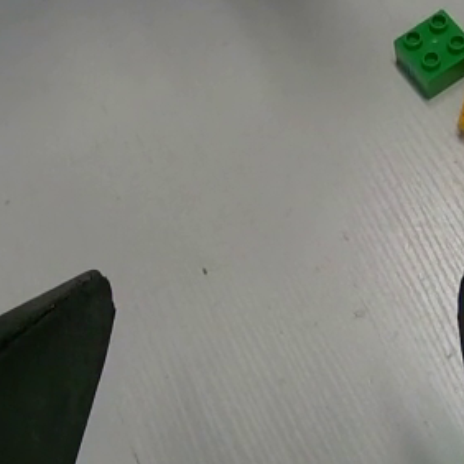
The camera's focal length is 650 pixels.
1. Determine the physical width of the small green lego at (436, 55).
about 3.5 centimeters
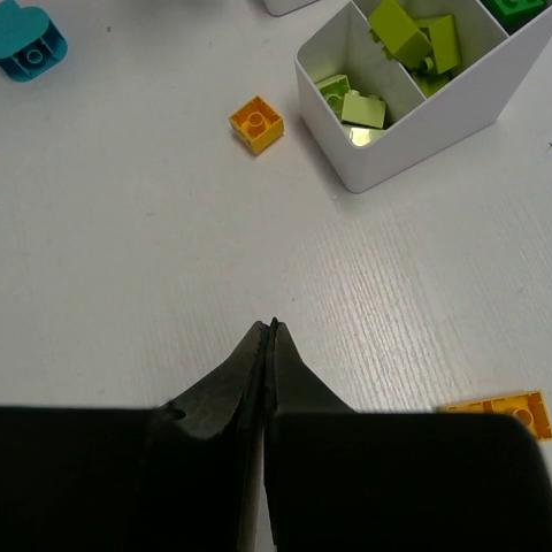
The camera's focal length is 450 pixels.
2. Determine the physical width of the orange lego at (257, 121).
about 3.6 centimeters
